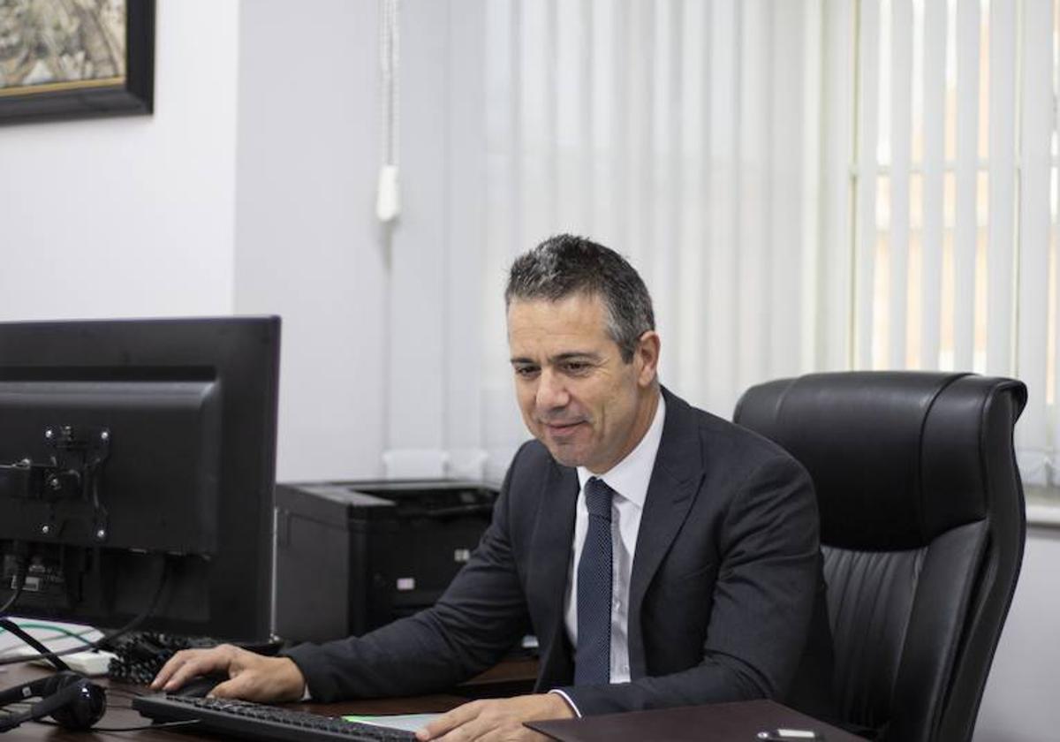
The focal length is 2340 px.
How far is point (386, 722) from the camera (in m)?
2.51
